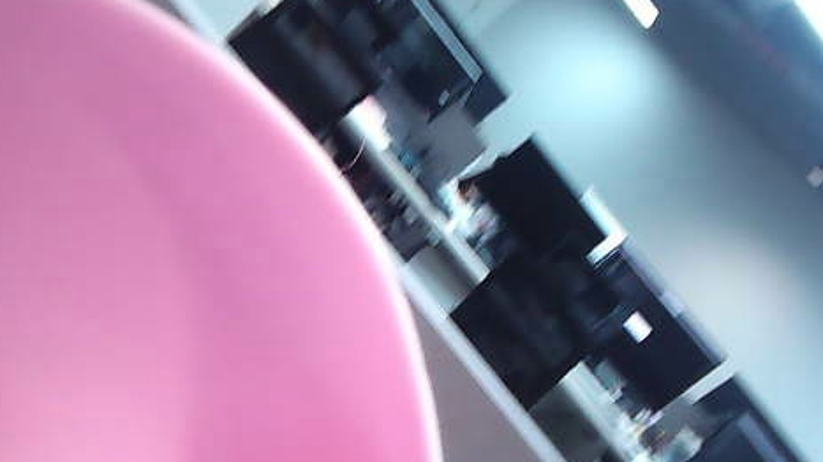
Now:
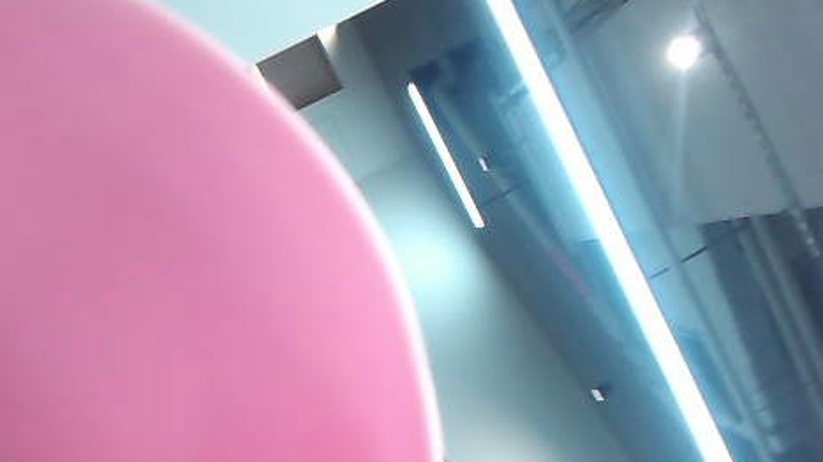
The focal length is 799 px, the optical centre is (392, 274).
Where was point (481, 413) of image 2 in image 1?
[685, 221]
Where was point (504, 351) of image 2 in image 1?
[701, 152]
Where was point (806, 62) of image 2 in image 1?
out of view
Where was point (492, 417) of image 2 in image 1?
[698, 223]
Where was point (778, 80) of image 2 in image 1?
out of view
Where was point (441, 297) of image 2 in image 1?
[621, 109]
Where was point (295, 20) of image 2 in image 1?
out of view
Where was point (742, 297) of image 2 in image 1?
out of view
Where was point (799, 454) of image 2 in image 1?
out of view
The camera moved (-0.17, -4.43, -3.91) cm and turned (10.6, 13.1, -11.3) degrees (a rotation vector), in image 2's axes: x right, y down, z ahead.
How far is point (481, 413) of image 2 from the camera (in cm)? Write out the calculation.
In image 1: (685, 221)
Lens distortion: small
With the camera's turn undone = (685, 221) rotated by (-10.6, -13.1, 11.3) degrees = (483, 406)
Shift in y = 406 - 413 = -7 px, too small to triangulate
Depth by eye ~ 505.6 cm
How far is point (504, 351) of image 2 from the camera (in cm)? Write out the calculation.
In image 1: (701, 152)
Lens distortion: small
With the camera's turn undone = (701, 152) rotated by (-10.6, -13.1, 11.3) degrees = (507, 345)
Shift in y = 345 - 351 = -6 px, too small to triangulate
Depth by eye ~ 515.4 cm
